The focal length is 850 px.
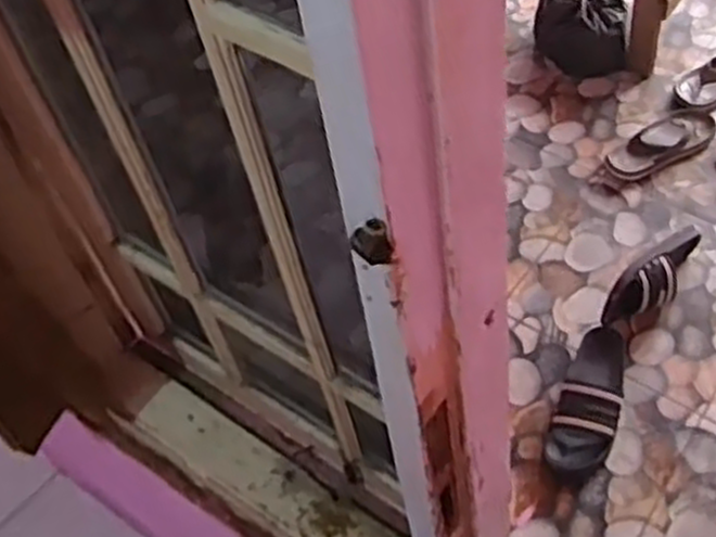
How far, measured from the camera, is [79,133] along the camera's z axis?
102.6cm

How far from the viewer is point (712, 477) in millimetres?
1275

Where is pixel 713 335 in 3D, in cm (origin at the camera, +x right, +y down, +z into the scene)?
(62.5, 12.2, 141.9)

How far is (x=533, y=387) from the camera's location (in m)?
1.440

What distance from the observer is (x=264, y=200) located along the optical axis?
756mm

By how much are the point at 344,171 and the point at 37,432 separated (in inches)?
35.58

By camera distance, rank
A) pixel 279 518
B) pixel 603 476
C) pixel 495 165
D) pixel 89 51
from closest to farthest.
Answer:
1. pixel 495 165
2. pixel 89 51
3. pixel 279 518
4. pixel 603 476

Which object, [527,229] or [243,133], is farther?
[527,229]

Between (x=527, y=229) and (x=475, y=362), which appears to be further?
(x=527, y=229)

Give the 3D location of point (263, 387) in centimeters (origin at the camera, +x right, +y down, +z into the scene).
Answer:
(-11.5, 15.8, 123.9)

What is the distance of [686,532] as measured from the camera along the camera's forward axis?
4.052 ft

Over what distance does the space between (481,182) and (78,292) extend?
0.863 m

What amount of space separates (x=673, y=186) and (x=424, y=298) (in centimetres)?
129.3

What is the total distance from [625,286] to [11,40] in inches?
40.50

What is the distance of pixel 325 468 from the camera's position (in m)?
1.197

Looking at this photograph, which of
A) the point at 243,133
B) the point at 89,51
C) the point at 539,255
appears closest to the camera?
the point at 243,133

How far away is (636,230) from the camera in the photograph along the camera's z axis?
1564 millimetres

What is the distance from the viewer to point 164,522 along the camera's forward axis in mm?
1813

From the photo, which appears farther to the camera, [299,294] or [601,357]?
[601,357]

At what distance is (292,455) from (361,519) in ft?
0.455

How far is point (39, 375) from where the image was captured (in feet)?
3.758

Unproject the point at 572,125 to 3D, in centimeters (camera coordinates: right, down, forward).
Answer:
(46.8, -31.1, 178.4)

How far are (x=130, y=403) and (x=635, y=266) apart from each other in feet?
2.790
